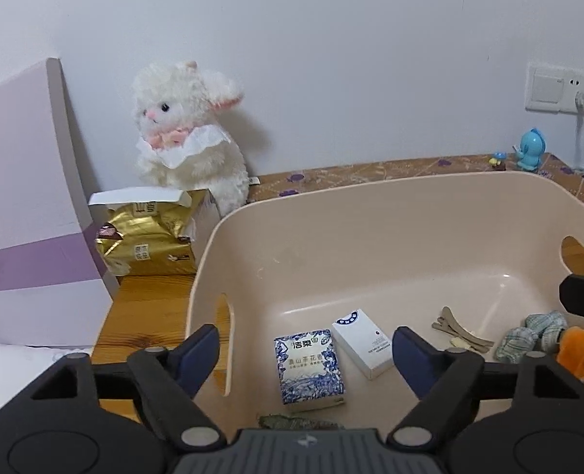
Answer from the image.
Compared to the spot at pixel [250, 205], how much farther from the lens is the spot at pixel [46, 155]?
(a) 0.189 meters
(b) 0.397 meters
Answer: (a) 0.189 meters
farther from camera: the spot at pixel [115, 62] or the spot at pixel [190, 232]?
(a) the spot at pixel [115, 62]
(b) the spot at pixel [190, 232]
Answer: (a) the spot at pixel [115, 62]
Give an estimate of the distance between the spot at pixel [190, 232] and the spot at pixel [77, 245].
(a) 0.486 meters
(b) 1.405 meters
(c) 0.826 meters
(d) 0.286 meters
Answer: (d) 0.286 meters
I'm trying to figure out if the spot at pixel [77, 245] or the spot at pixel [193, 429] is closer to the camera. Which?
(a) the spot at pixel [193, 429]
(b) the spot at pixel [77, 245]
Answer: (a) the spot at pixel [193, 429]
